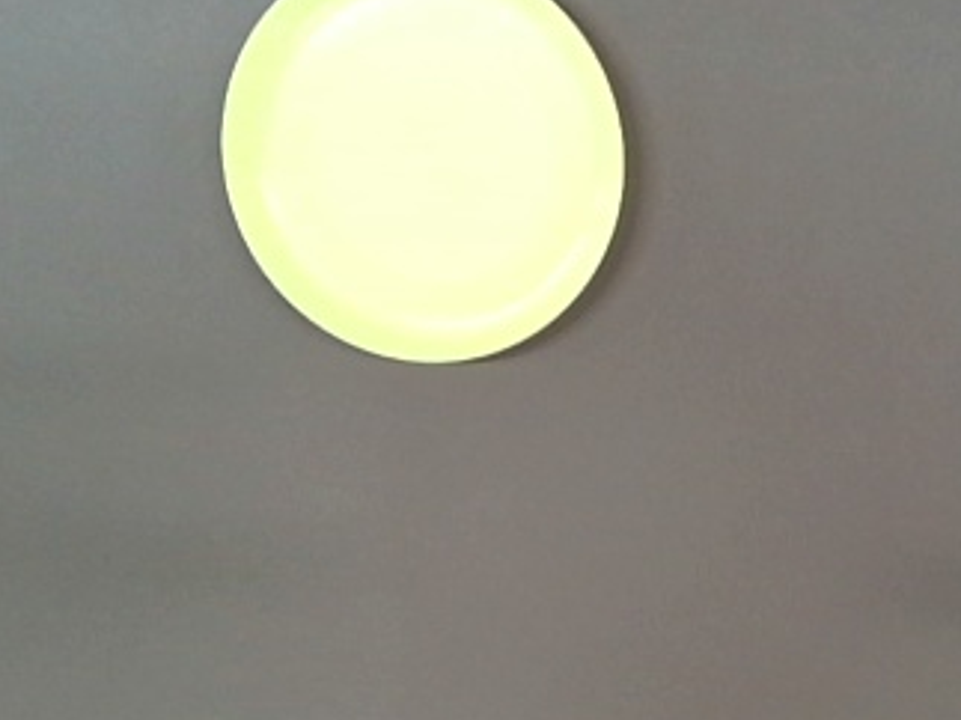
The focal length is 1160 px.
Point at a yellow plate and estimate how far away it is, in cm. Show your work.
Pixel: (420, 135)
Edge pixels: (274, 5), (571, 301)
Span in pixels = √((571 - 274)² + (301 - 5)²) = 419 px
Physical span ≈ 18.6 cm
Depth = focal length × physical span / span in pixels = 1160 × 18.6 / 419 = 51.5 cm
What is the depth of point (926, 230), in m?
0.536
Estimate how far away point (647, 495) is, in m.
0.583
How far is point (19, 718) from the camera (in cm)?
64.5
